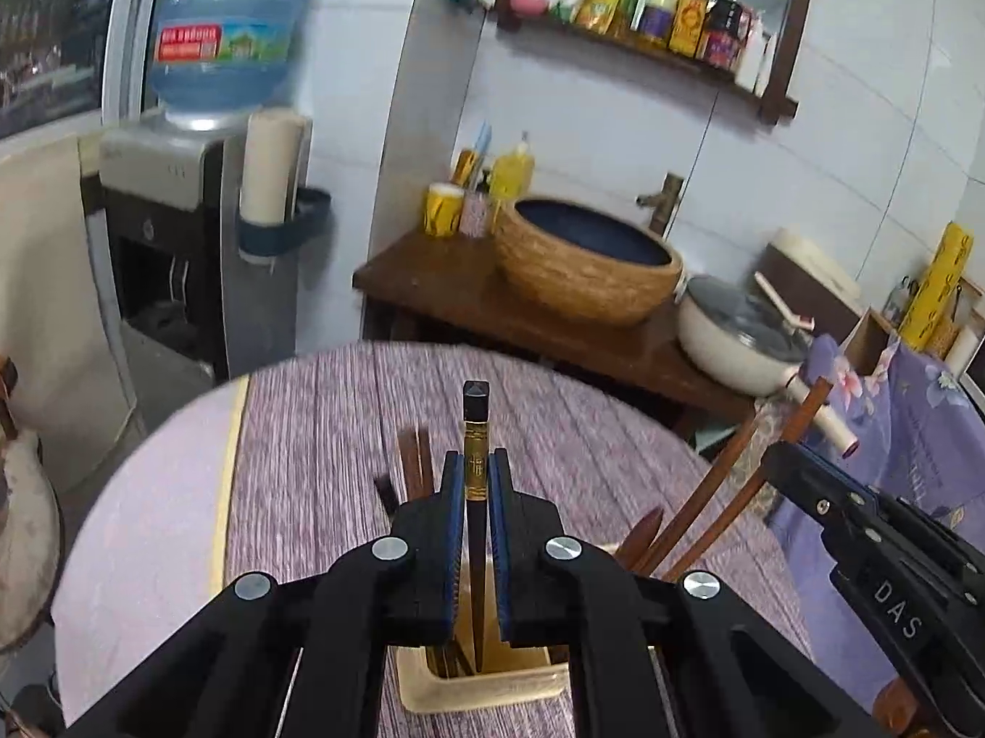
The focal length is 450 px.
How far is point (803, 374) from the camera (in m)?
0.640
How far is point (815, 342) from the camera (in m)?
0.718
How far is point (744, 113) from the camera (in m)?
0.814
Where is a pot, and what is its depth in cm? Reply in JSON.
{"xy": [730, 332], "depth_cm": 65.8}
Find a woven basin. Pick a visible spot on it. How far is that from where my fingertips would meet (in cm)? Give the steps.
Where the fingertips would meet: at (475, 465), depth ≈ 13.1 cm
Woven basin: at (566, 254), depth ≈ 69.9 cm
Ahead = object depth - fingertip depth = 69.9 - 13.1 = 56.8 cm
Right of the fingertips ≈ 14.5 cm
Down from the fingertips ≈ -18.9 cm
Total distance = sqrt(ahead^2 + right^2 + down^2) = sqrt(56.8^2 + 14.5^2 + (-18.9)^2) = 61.6 cm
